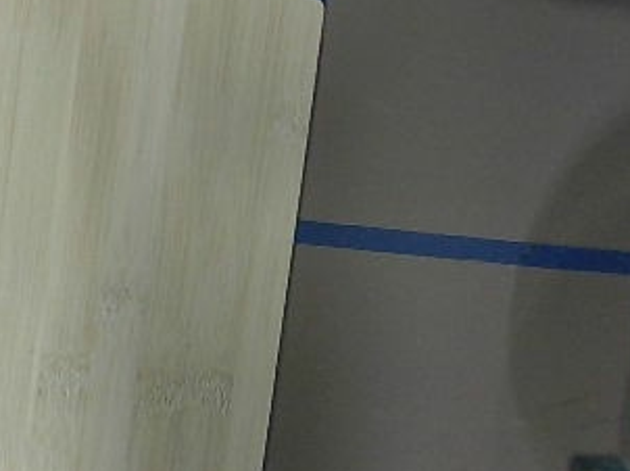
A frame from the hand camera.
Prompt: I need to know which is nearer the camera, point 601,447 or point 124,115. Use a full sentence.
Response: In the depth comparison of point 601,447 and point 124,115, the closer one is point 124,115.

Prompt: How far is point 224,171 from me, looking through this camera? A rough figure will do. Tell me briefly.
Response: Measured from the camera, point 224,171 is 0.40m away.

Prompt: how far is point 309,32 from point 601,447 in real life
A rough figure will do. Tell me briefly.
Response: The straight-line distance between point 601,447 and point 309,32 is 0.23m.

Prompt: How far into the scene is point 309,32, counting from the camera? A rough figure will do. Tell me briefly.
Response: The photo places point 309,32 at a depth of 0.40m.

